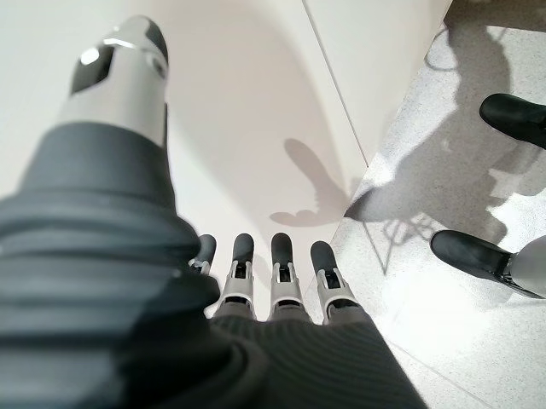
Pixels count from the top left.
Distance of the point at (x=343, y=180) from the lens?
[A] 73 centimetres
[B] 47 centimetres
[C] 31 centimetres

[B] 47 centimetres

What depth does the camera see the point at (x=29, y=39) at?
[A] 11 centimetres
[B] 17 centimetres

[A] 11 centimetres

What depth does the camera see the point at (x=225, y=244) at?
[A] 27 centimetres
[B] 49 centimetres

[A] 27 centimetres

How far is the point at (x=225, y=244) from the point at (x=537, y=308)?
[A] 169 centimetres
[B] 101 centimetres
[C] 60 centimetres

[C] 60 centimetres

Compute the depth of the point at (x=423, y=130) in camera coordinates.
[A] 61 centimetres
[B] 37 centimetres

[A] 61 centimetres

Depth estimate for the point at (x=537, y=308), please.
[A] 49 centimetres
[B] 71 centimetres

[A] 49 centimetres

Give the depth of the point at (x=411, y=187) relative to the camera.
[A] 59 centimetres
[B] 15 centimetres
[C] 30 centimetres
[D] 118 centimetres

[A] 59 centimetres

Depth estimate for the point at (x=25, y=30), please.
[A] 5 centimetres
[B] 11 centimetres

[B] 11 centimetres

